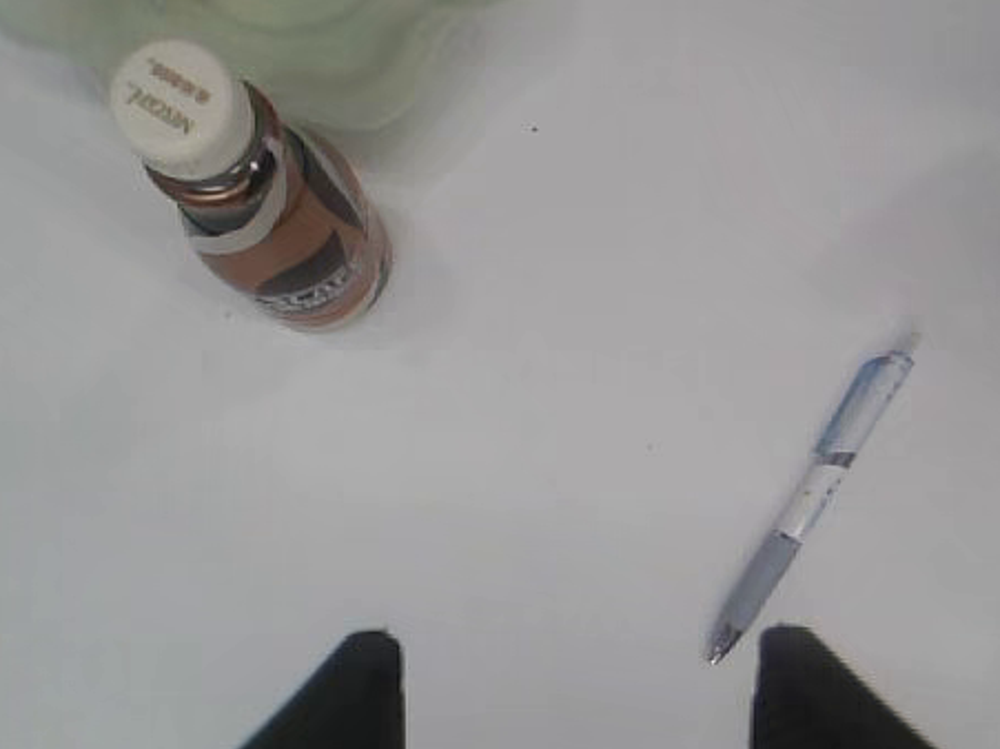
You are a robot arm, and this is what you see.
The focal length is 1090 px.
What's the remaining forward stroke to the blue-grey pen at <883, 373> (centimetres)?
29.7 centimeters more.
Check whether the blue-grey pen at <883, 373> lies right of the TCP.
yes
